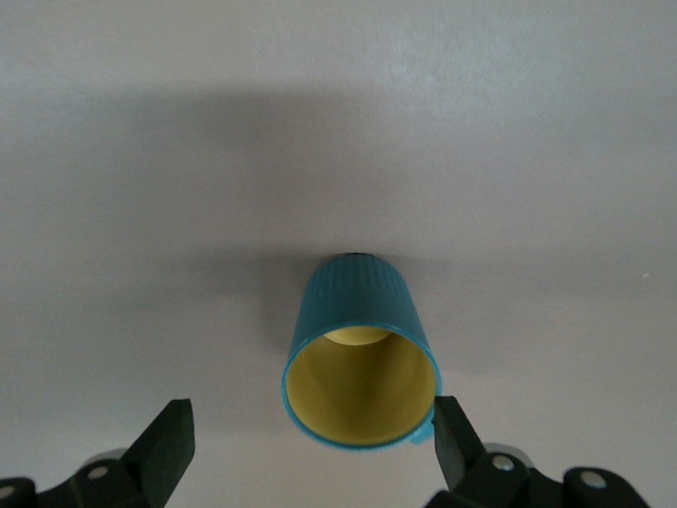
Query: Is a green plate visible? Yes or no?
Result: no
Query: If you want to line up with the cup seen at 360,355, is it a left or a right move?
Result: right
